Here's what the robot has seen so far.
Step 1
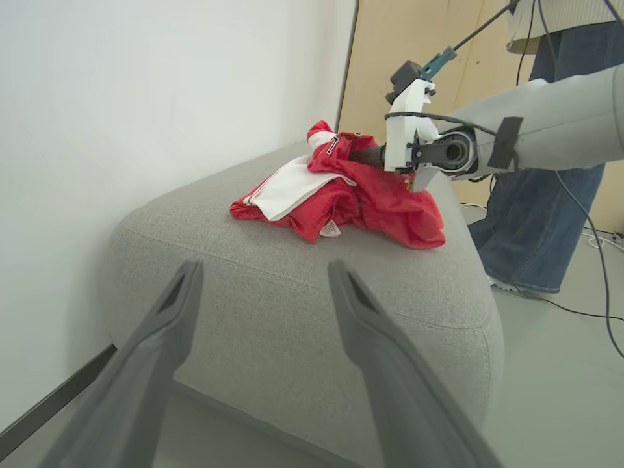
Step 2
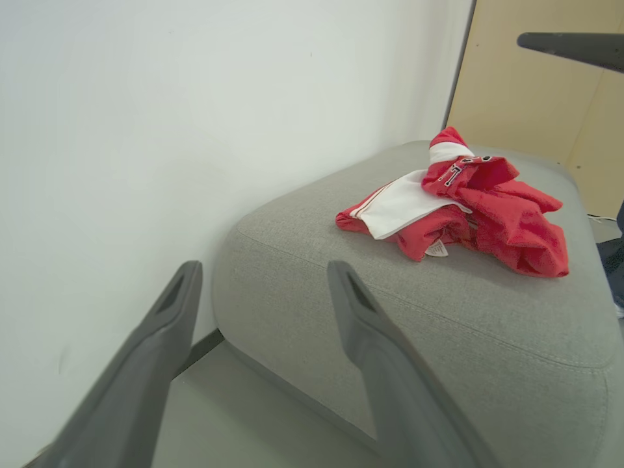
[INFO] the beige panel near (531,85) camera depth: 57.1 inches.
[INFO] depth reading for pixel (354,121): 34.5 inches.
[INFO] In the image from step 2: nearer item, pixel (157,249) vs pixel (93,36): Pixel (93,36).
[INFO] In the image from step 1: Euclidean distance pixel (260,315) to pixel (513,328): 30.8 inches.
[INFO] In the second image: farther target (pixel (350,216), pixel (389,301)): Pixel (350,216).
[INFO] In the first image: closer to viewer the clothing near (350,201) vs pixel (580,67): The clothing near (350,201).
